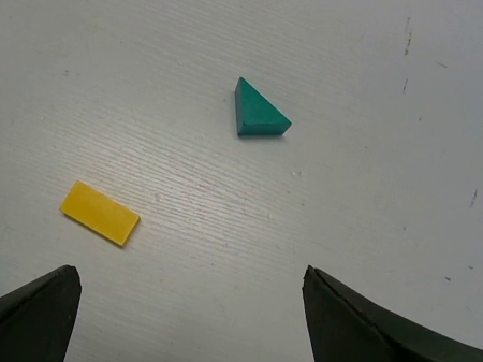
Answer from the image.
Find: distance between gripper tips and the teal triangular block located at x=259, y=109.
181 mm
